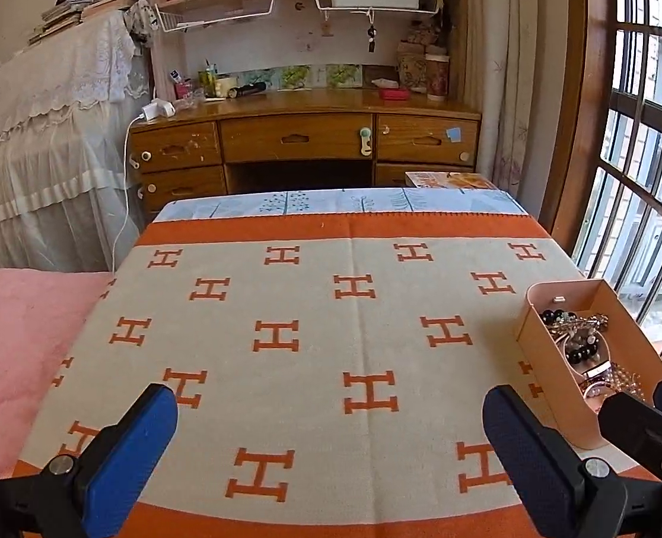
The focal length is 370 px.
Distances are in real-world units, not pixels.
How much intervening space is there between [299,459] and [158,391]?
0.190 meters

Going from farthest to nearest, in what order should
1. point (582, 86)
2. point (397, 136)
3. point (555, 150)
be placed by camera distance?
point (397, 136) > point (555, 150) > point (582, 86)

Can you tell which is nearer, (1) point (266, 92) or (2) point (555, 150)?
(2) point (555, 150)

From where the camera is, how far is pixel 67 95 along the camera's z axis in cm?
100.6

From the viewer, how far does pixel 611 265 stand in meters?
0.788

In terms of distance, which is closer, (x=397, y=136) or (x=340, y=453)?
(x=340, y=453)

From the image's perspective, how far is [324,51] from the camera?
1390 mm

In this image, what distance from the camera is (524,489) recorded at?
74 millimetres

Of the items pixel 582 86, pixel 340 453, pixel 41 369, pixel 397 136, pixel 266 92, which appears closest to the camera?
pixel 340 453

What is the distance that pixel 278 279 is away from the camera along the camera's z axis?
0.440 m

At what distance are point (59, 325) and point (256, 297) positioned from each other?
0.467m

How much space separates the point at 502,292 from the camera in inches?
15.98

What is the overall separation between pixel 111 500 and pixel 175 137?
48.81 inches

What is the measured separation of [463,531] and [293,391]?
18.5cm

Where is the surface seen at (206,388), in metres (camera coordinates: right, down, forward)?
(-0.115, 0.108, 0.309)

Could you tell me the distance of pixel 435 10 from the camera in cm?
102.4

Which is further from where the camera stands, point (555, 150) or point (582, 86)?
point (555, 150)

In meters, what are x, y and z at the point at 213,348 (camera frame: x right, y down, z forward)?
(-0.118, 0.079, 0.349)

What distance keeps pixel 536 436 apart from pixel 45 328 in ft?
2.544

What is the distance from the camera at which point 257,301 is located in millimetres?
408

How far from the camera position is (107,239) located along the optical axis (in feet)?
3.903

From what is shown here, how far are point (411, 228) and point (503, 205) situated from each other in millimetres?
214

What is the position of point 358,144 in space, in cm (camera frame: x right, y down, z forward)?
(8.7, -39.1, 110.1)
